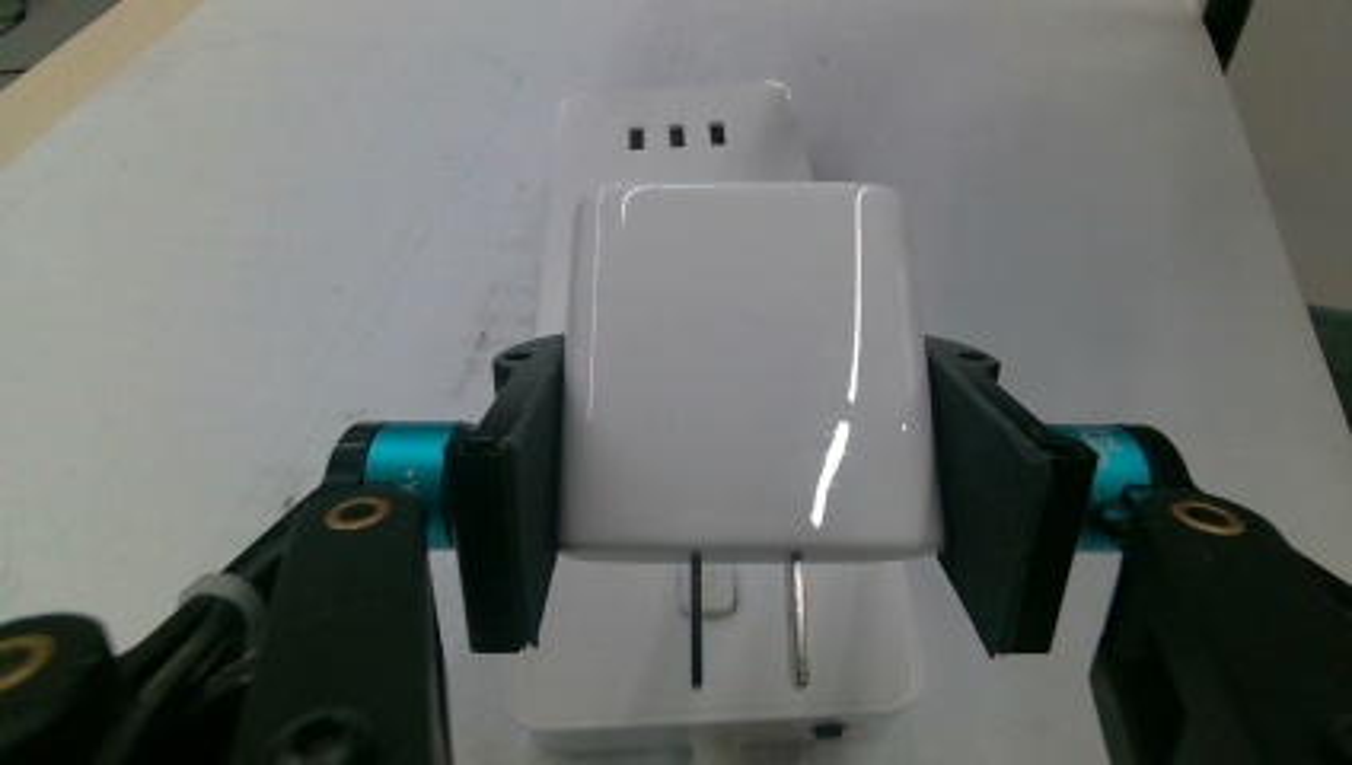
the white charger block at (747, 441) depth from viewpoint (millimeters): 89
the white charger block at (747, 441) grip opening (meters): 0.05
